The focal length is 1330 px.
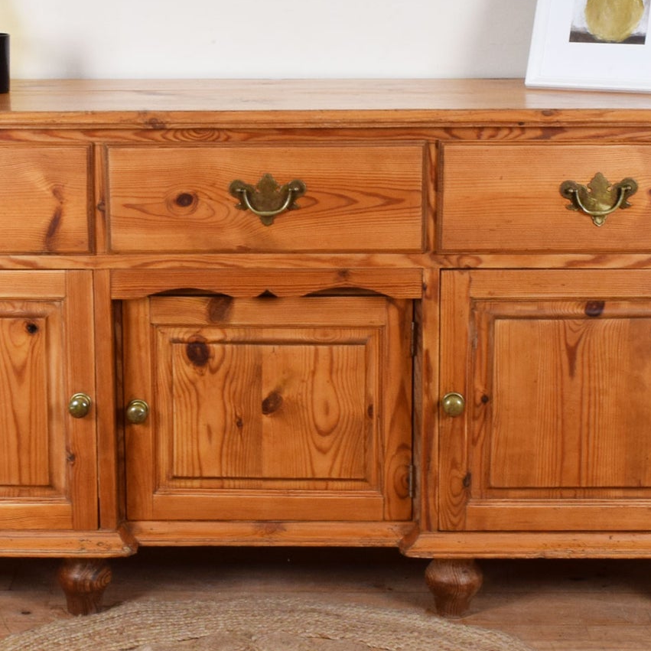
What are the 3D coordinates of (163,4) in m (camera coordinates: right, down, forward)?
(-0.31, -0.61, 2.51)

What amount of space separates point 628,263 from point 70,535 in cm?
102

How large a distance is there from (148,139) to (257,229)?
225 mm

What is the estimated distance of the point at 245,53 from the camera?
254 cm

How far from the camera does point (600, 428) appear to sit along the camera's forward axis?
2.22m

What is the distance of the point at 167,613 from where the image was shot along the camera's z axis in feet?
7.45

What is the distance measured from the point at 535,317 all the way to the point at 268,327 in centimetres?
44

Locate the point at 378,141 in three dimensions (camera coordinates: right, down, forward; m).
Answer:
(0.08, -0.29, 2.10)

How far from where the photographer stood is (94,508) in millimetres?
2216

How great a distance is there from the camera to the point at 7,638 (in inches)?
85.9

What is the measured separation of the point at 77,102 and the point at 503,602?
1137 millimetres

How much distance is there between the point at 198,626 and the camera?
87.6 inches

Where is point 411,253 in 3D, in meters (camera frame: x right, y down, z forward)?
(0.14, -0.12, 2.15)

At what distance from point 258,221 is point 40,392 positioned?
46cm

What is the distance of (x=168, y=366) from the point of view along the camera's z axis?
7.24ft

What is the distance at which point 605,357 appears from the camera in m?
2.19

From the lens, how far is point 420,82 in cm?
249

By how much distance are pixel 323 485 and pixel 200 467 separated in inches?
8.2
